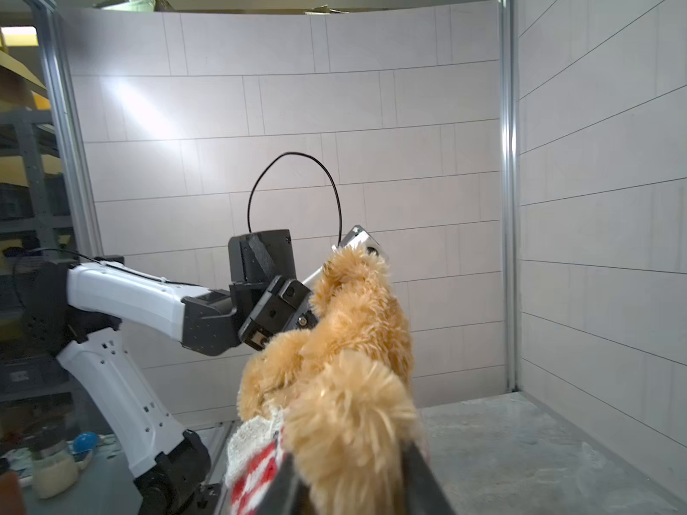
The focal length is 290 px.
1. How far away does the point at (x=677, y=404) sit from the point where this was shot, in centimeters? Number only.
43.3
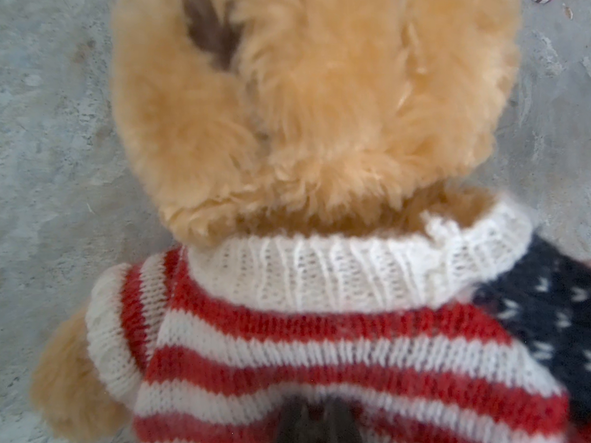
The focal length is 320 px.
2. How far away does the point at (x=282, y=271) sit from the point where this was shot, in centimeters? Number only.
7.1
